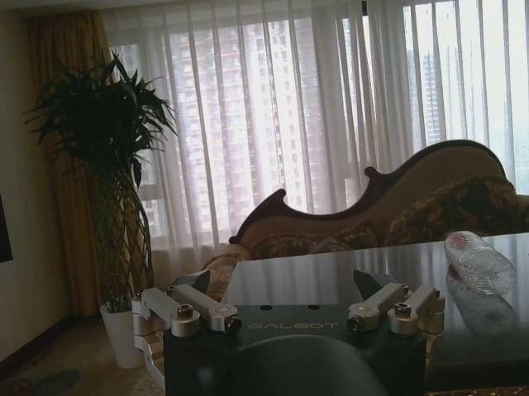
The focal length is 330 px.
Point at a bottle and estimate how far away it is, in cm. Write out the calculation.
Position in the image: (483, 268)
Edges: (464, 281), (491, 247)
Apparent size = sqrt((491 - 464)^2 + (281 - 247)^2) = 43 px
True size: about 6.1 cm
Depth = focal length * true size / apparent size = 330 * 6.1 / 43 = 46.8 cm
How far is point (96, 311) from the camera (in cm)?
245.8
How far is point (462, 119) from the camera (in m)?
2.494
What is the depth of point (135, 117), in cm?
176.6
